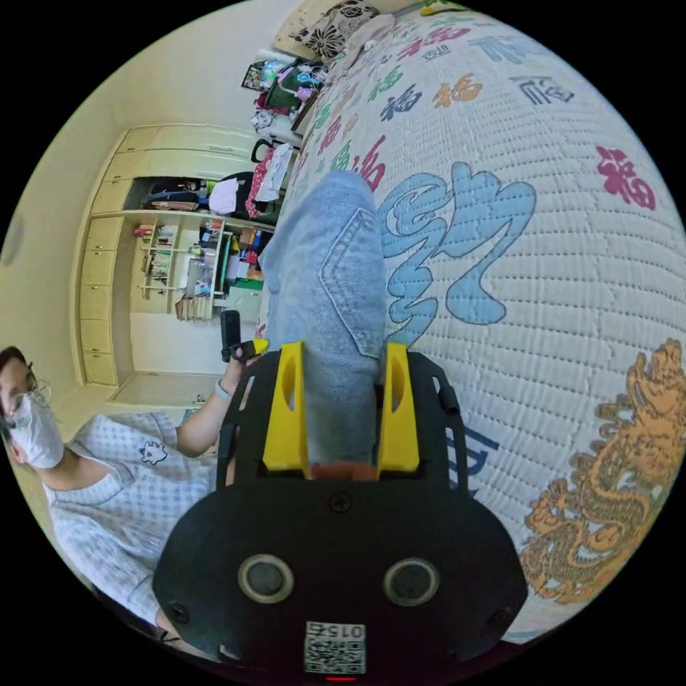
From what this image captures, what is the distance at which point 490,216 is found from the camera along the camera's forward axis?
0.11 m

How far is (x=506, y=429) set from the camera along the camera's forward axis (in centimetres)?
10.7

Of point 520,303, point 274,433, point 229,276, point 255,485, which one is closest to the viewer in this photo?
point 255,485

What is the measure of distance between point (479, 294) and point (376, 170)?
266mm

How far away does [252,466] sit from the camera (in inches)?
2.27

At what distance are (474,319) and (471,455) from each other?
0.10 m

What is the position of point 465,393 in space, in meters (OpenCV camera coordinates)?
(0.095, 0.034, 0.138)

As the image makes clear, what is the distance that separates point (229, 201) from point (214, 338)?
2.44 m

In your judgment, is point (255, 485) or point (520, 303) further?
point (520, 303)

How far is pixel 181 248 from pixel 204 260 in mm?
710

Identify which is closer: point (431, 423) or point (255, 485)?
point (255, 485)

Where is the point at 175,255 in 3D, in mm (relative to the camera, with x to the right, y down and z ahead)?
(-2832, -1570, 2444)

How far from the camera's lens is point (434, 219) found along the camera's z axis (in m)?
0.16

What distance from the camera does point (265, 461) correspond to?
0.06 m

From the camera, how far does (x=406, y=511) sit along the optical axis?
0.04 meters

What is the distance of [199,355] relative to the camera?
3213mm

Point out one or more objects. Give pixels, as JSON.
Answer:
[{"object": "stitched back pocket", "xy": [350, 286]}]

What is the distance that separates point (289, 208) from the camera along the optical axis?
2.480ft
